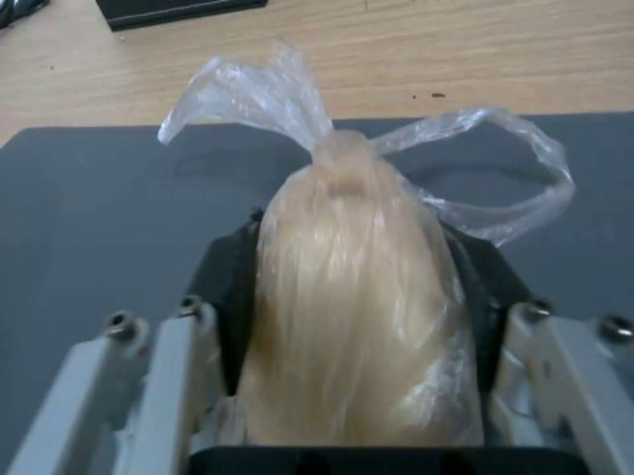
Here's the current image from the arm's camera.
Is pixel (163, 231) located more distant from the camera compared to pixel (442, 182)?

yes

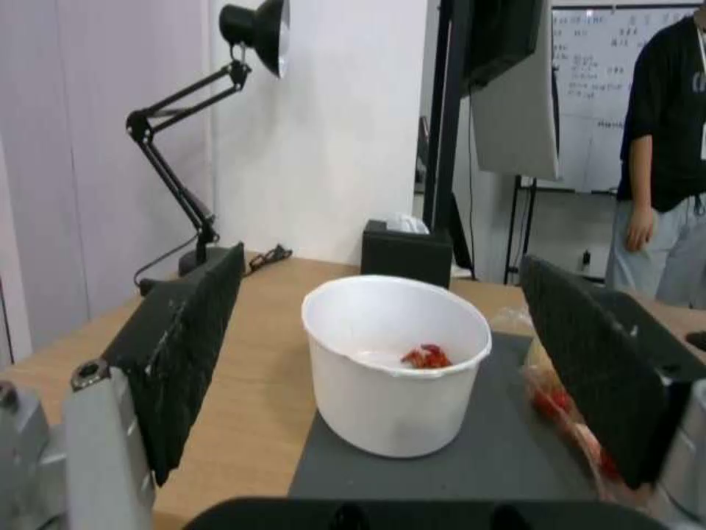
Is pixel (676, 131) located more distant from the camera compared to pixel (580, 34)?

no

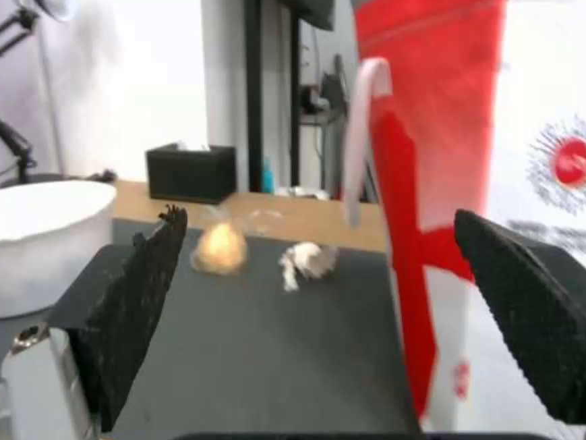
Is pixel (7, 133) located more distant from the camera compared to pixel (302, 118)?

no

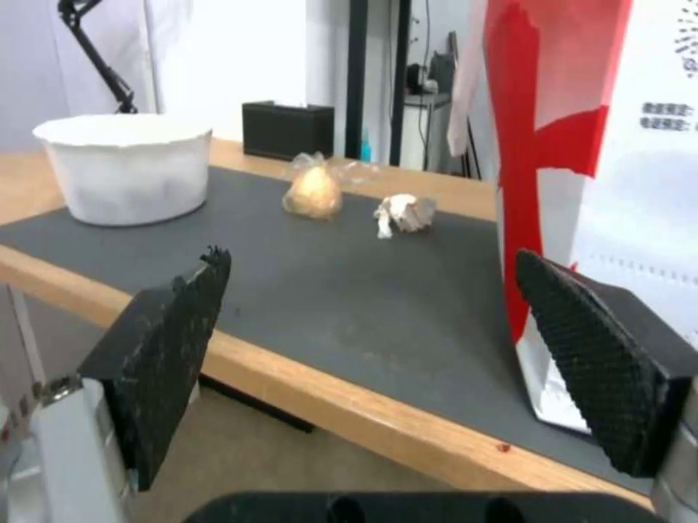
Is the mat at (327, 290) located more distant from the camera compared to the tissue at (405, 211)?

no

